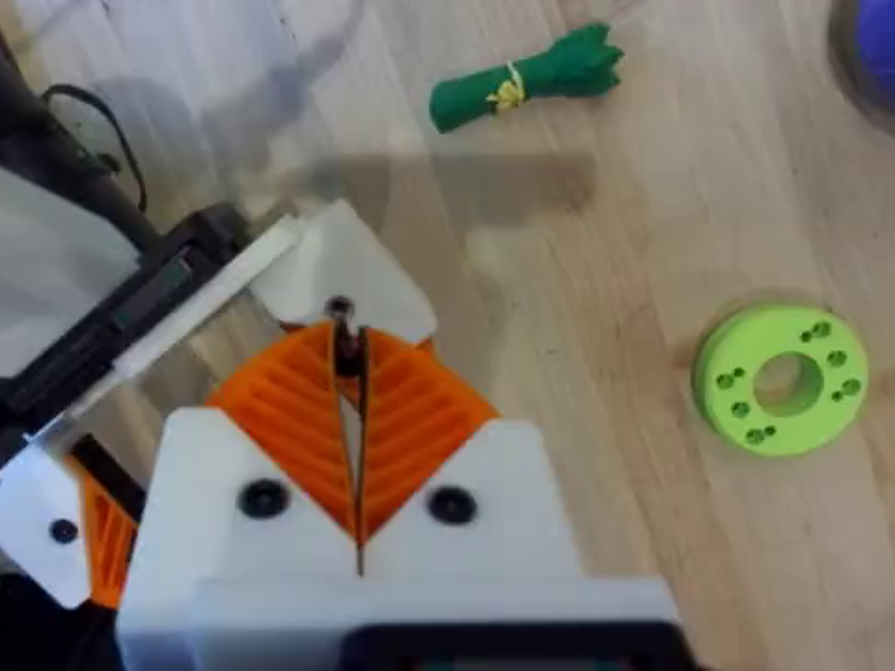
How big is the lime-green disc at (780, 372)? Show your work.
Real size: about 8.7 cm
Edge pixels: (780, 306), (780, 455)
Size in the image = 455 - 306 = 149 px
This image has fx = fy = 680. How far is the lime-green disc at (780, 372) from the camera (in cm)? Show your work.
Depth = focal length * real size / size in the image = 680 * 8.7 / 149 = 39.7 cm
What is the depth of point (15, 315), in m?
0.194
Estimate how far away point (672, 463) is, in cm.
41.5
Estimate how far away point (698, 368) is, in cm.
39.4
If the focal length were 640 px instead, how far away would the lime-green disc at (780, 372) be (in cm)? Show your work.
Depth = focal length * real size / size in the image = 640 * 8.7 / 149 = 37.4 cm
